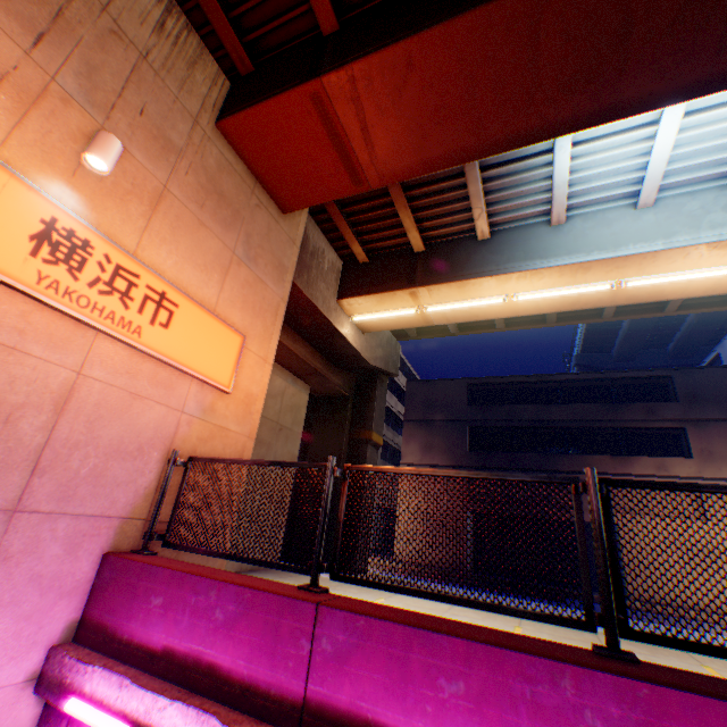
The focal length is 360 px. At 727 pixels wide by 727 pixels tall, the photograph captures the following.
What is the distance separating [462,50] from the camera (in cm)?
500

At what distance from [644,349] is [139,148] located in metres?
53.5

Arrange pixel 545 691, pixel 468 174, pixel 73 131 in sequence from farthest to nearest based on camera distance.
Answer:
pixel 468 174 → pixel 73 131 → pixel 545 691

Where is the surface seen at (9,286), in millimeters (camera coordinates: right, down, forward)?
(-3557, -771, 3654)

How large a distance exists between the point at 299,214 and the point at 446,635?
8499 mm

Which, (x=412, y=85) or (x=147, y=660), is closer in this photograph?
(x=147, y=660)

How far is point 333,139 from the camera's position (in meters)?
6.37

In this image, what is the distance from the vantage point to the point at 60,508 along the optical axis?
3.95 meters

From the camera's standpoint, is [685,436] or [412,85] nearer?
[412,85]

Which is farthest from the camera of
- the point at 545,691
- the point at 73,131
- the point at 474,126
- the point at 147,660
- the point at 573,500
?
the point at 474,126

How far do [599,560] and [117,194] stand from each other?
21.5 feet

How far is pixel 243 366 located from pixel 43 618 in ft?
13.3

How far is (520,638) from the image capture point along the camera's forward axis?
271 cm

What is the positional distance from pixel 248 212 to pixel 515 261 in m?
6.38

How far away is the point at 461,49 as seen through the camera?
499 cm

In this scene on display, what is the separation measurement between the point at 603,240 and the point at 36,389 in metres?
10.6

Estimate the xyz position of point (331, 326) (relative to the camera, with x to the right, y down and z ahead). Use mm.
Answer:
(-964, -1100, 10828)

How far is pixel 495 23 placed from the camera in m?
4.70

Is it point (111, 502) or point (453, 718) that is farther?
point (111, 502)

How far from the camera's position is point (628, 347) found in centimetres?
4059

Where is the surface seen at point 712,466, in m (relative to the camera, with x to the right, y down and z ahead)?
(17.46, 5.14, 18.17)

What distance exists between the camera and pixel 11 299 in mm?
3688

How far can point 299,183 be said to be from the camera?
24.0 feet
